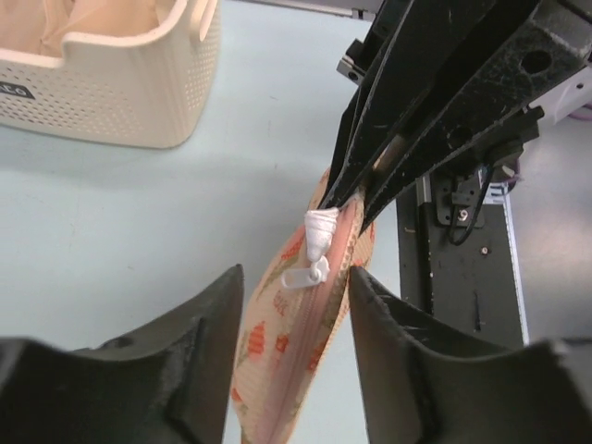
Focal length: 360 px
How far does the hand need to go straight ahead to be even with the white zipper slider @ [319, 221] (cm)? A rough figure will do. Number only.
2

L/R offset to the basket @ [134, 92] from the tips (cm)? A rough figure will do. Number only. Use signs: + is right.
-15

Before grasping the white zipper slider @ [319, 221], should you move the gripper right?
Yes.

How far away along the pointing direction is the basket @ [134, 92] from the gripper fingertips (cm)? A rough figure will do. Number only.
23

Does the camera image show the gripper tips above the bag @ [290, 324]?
Yes.

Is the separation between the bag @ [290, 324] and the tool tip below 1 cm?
No.

